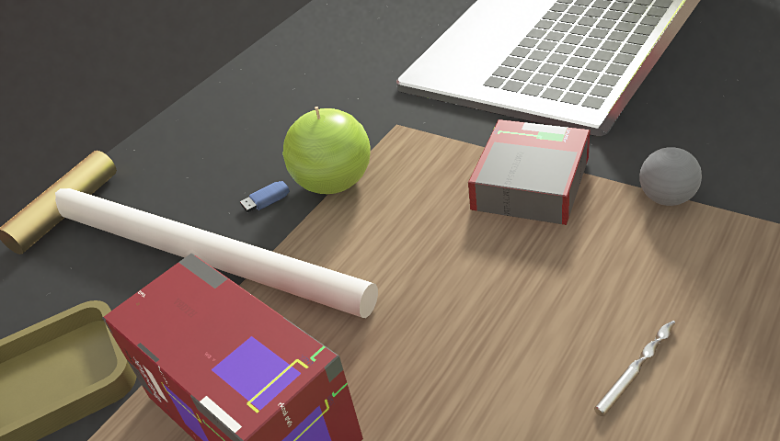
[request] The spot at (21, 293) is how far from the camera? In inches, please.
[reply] 23.5 inches.
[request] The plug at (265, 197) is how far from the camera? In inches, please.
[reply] 24.8 inches.
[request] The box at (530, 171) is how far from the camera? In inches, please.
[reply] 22.6 inches.
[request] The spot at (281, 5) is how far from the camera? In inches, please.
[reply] 117.2 inches.
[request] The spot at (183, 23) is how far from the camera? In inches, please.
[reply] 117.0 inches.
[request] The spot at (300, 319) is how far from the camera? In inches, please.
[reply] 21.0 inches.
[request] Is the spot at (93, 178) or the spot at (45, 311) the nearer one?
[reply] The closer one is the spot at (45, 311).
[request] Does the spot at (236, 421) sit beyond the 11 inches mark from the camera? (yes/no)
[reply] Yes.
